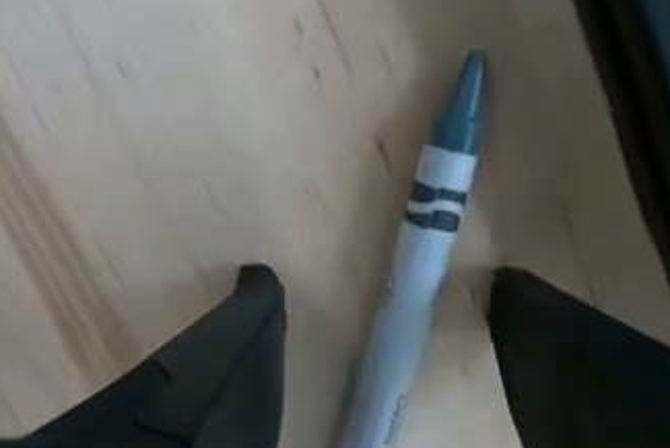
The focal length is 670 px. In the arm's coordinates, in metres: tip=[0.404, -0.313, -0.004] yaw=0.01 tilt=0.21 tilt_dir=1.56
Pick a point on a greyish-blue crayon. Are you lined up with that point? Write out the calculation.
Greyish-blue crayon: at (419, 300)
Spot straight below the gripper: (403, 298)
Error right in the picture: about 0.002 m
Error up in the picture: about 0.002 m
Picture right, in the arm's axes = (cos(yaw), sin(yaw)) = (cos(0.01), sin(0.01)) = (1.000, 0.010)
Picture up, in the arm's axes = (-sin(yaw), cos(yaw)) = (-0.010, 1.000)
Move = error right * picture right + error up * picture up = 0.002 * (1.000, 0.010) + 0.002 * (-0.010, 1.000) = (0.002, 0.002) m
Goal = tip + move = (0.404, -0.313) + (0.002, 0.002) = (0.406, -0.311) m
Distance to move = sqrt(0.002^2 + 0.002^2) = 0.003 m
Lined up (within 0.02 m)? 0.003 < 0.02, so yes
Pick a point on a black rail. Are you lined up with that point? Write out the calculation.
Black rail: at (656, 124)
Spot straight below the gripper: (403, 298)
Error right in the picture: about 0.036 m
Error up in the picture: about 0.029 m
Picture right, in the arm's axes = (cos(yaw), sin(yaw)) = (cos(0.01), sin(0.01)) = (1.000, 0.010)
Picture up, in the arm's axes = (-sin(yaw), cos(yaw)) = (-0.010, 1.000)
Move = error right * picture right + error up * picture up = 0.036 * (1.000, 0.010) + 0.029 * (-0.010, 1.000) = (0.036, 0.029) m
Goal = tip + move = (0.404, -0.313) + (0.036, 0.029) = (0.440, -0.284) m
Distance to move = sqrt(0.036^2 + 0.029^2) = 0.046 m
Lined up (within 0.02 m)? 0.046 >= 0.02, so no
